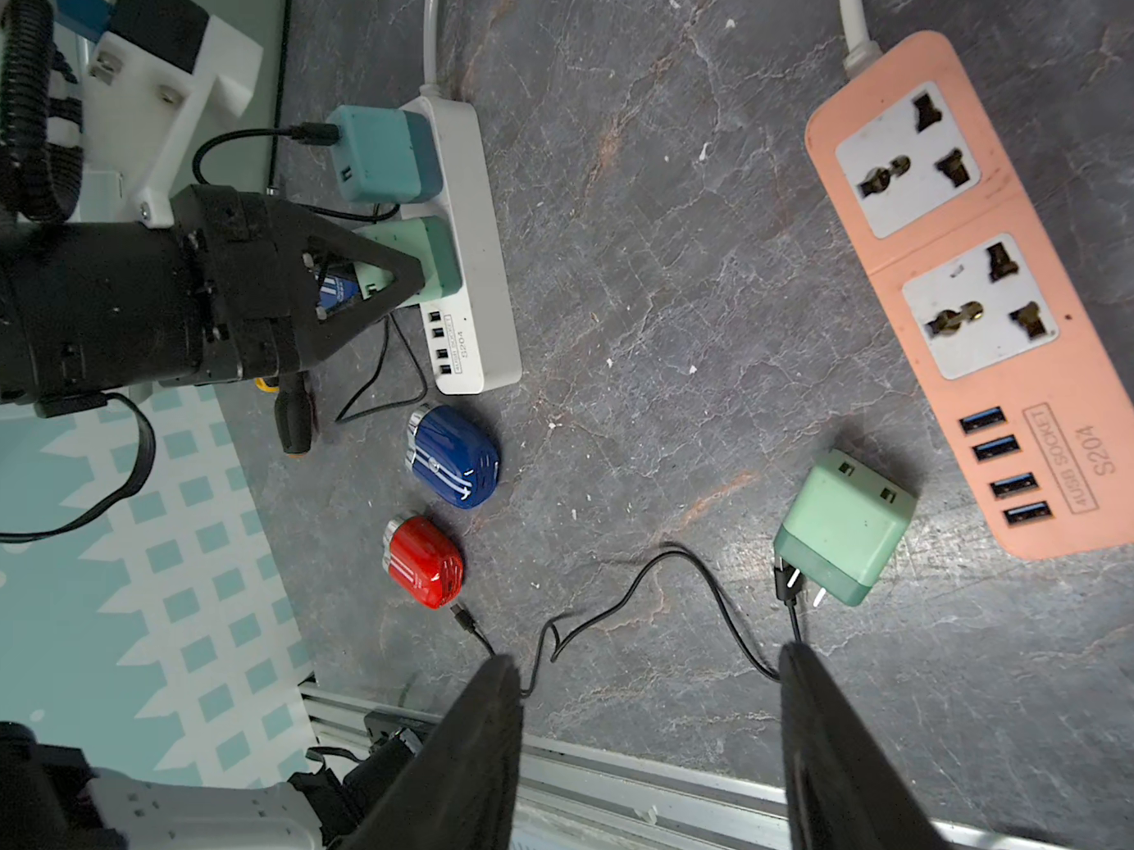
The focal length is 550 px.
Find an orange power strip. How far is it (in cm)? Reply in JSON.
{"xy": [998, 337], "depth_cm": 17.5}
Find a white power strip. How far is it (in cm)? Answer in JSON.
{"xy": [468, 324], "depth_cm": 32.9}
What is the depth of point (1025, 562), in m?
0.21
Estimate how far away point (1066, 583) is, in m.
0.20
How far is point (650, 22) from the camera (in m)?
0.25
